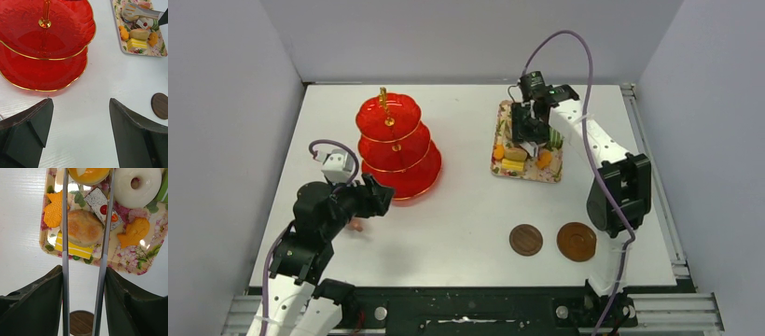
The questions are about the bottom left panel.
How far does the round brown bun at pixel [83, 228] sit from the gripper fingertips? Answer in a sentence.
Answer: The gap is 6.9 centimeters.
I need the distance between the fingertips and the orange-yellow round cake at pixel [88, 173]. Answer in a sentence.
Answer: It's 10.7 centimeters.
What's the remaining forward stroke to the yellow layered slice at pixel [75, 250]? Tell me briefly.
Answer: 7.1 centimeters or so.
